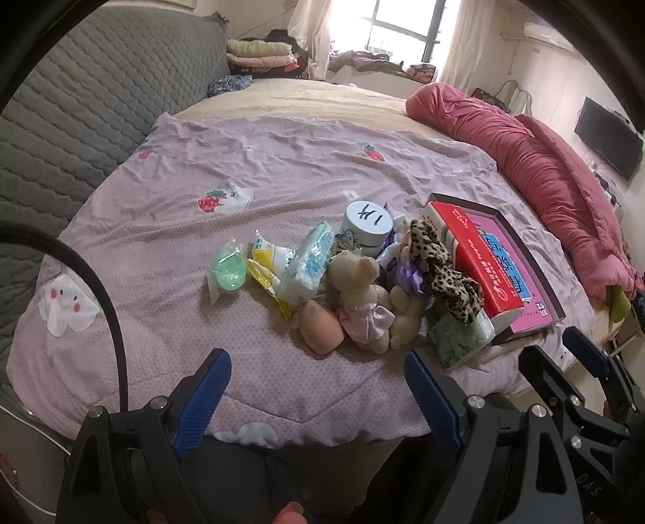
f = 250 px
Q: What's the distance from my viewpoint to the red box at (473, 257)? Give it in inches.
A: 9.5
Q: I need the width of the little beige plush bear at (366, 317). Give it in inches.
A: 2.0
Q: How far should the jaws open to grab the white jar at (368, 221)? Give it in inches.
A: 1.8
